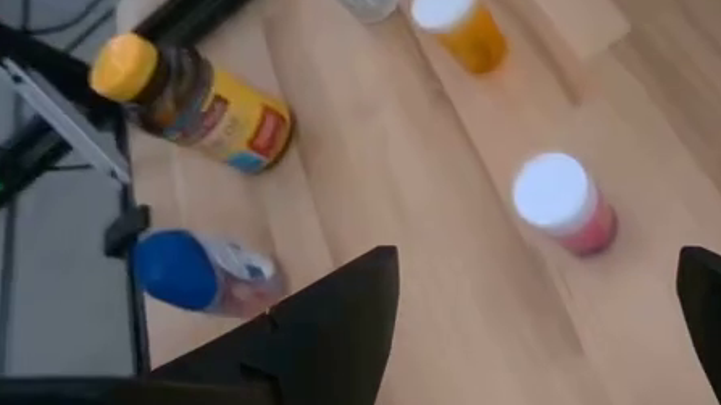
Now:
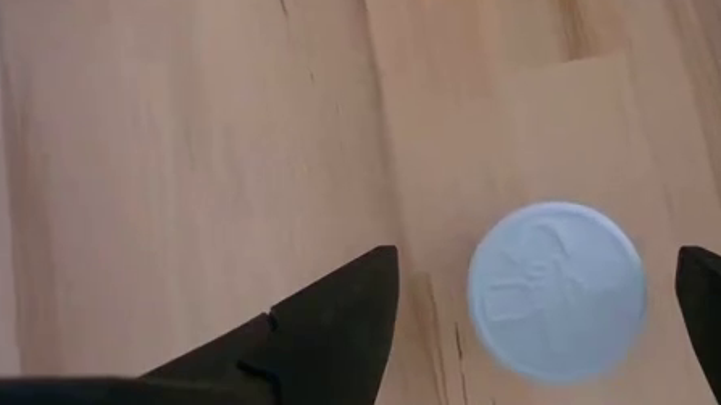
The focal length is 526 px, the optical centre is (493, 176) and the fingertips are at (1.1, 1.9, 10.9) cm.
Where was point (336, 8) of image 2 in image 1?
[452, 136]
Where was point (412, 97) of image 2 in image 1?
[501, 164]
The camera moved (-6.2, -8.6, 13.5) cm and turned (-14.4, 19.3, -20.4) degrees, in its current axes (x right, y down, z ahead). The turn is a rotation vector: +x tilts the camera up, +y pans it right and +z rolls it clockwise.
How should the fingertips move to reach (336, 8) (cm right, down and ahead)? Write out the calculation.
Match in image 1: (452, 136)
Lens distortion: small
Without the rotation = (452, 136) rotated by (14.4, -19.3, 20.4) degrees = (302, -59)
Parallax in y = -59 - 8 = -67 px
Pixels from centre = -59 - 176 = -235 px
Depth = (focal length * move down - pixels from centre * move ahead) / parallax = (526 * (-8.6) - (-235) * 13.5) / (-67) = (-4523.6 - (-3172.5)) / (-67) = -1351.1 / (-67) = 20.2 cm
Right of the camera = (x - centre x) * depth / focal length = (336 - 493) * 20.2 / 526 = -6.0 cm
Down from the camera = (y - centre y) * depth / focal length = (8 - 176) * 20.2 / 526 = -6.5 cm
From the fingertips = (right, down, depth) - fingertips = (-6.0, -6.5, 20.2) - (1.1, 1.9, 10.9) = (-7.1, -8.4, 9.3) cm
Would closing now pinch that exact spot? no
